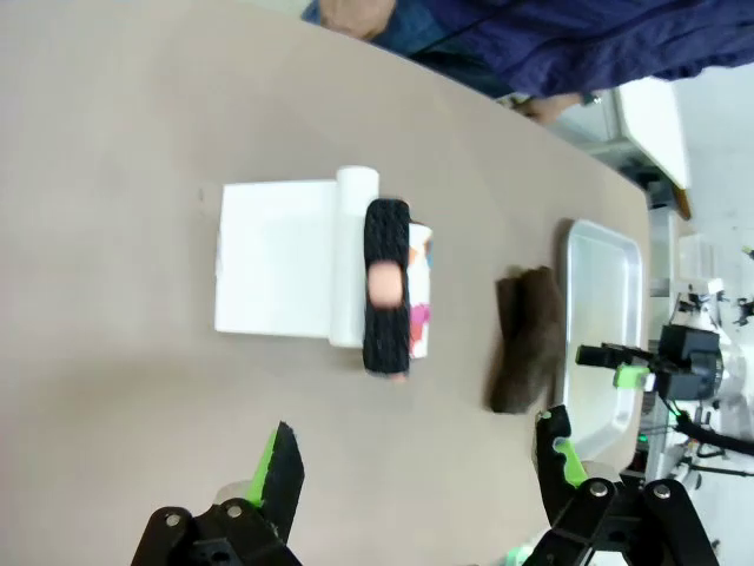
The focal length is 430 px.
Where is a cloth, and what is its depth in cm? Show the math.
Location: (529, 339)
Endpoints: (520, 413), (535, 267)
Span in the image = √((535 - 520)² + (413 - 267)²) = 147 px
True span ≈ 16.7 cm
Depth = focal length · true span / span in the image = 430 · 16.7 / 147 = 48.9 cm
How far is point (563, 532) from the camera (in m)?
0.079
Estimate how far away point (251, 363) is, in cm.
30.5
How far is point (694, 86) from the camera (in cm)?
207.6
